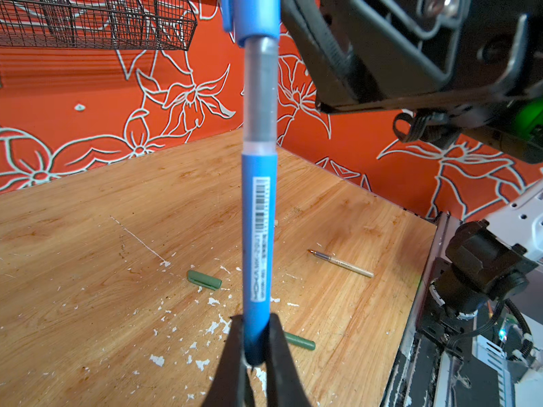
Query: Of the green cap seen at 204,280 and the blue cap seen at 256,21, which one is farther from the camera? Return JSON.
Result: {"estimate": "green cap"}
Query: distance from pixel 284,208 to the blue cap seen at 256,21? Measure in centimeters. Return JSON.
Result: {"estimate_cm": 50.3}
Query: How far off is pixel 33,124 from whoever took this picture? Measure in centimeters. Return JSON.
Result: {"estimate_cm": 45.0}
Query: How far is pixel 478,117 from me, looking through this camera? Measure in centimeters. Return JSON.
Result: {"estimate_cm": 16.2}
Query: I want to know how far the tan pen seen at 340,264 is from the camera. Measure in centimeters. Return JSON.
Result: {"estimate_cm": 45.4}
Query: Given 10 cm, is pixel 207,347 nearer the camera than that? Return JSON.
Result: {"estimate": false}
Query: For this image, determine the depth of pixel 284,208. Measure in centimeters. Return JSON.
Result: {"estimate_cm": 56.2}
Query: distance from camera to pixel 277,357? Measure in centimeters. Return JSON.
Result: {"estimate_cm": 7.2}
